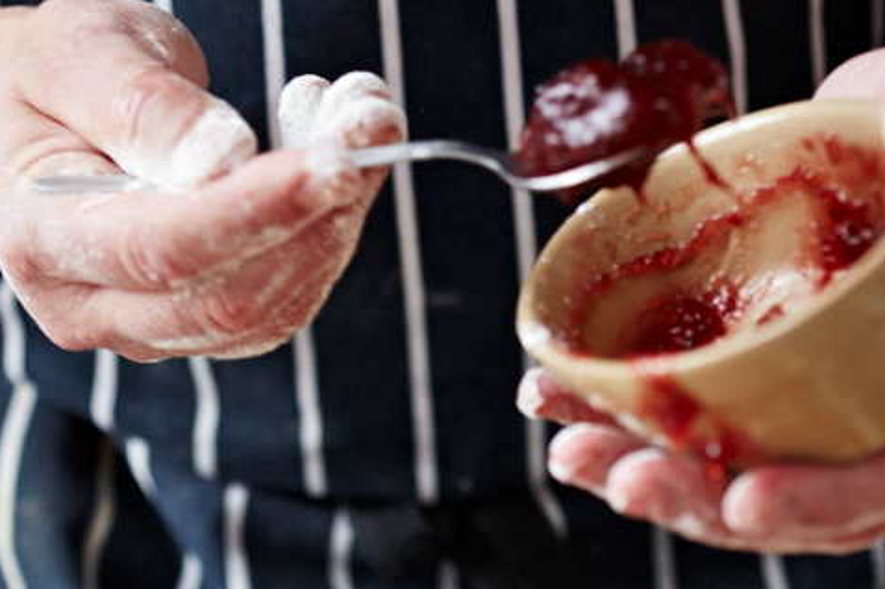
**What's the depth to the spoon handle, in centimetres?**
68.4

